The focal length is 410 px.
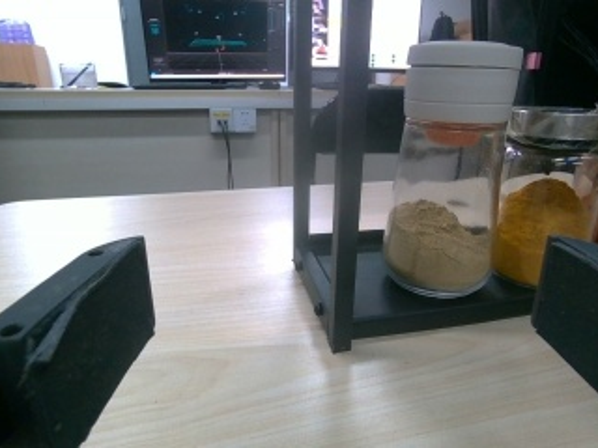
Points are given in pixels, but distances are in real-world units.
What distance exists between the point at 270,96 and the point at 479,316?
4.681 ft

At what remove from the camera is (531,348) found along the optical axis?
0.235m

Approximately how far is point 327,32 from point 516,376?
1823 millimetres

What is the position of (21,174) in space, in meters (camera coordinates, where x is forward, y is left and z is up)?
(1.427, 0.973, 0.174)

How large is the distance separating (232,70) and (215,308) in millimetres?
1734

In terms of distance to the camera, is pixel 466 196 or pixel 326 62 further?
pixel 326 62

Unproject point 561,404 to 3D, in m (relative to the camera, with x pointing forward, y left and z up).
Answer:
(0.192, -0.126, -0.086)

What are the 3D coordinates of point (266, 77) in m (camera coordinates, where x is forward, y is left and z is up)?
(1.855, 0.148, 0.667)

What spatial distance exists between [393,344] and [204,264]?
6.93 inches

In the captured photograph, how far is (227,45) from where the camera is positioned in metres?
1.779

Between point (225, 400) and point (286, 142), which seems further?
point (286, 142)

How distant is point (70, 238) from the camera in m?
0.397

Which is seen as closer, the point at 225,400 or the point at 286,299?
the point at 225,400

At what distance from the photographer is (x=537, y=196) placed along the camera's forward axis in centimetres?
27.7

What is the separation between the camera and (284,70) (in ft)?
6.150

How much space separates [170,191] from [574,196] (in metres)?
1.479

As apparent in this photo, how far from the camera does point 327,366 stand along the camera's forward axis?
0.212 meters

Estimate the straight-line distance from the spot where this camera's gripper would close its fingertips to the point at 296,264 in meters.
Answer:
0.234

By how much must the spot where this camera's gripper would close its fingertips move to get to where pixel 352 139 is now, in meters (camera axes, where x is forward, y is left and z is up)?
(0.086, -0.016, 0.050)

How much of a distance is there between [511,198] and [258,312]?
0.644 ft

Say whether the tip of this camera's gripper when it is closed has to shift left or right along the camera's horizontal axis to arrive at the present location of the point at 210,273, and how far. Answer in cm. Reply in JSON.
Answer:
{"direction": "left", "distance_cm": 8.1}

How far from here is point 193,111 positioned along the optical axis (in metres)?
1.505

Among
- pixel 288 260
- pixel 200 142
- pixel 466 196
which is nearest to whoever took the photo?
pixel 466 196

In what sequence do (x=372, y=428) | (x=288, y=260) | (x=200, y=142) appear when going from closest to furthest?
(x=372, y=428), (x=288, y=260), (x=200, y=142)

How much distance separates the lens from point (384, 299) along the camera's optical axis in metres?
0.268

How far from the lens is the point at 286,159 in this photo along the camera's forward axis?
5.411 ft

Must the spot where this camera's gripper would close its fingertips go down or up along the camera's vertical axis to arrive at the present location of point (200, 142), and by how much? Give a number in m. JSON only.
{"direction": "up", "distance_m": 0.316}
